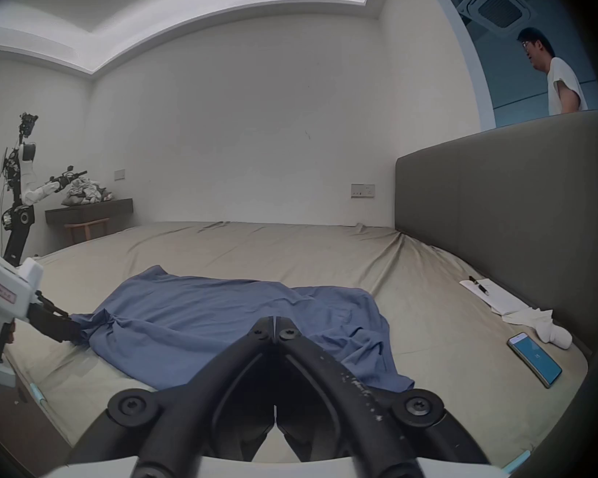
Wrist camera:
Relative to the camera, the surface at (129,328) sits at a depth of 0.29 metres.
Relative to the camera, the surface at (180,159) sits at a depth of 1.39 metres.
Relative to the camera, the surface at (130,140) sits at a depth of 1.34 metres.
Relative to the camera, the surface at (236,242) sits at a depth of 0.98 metres.
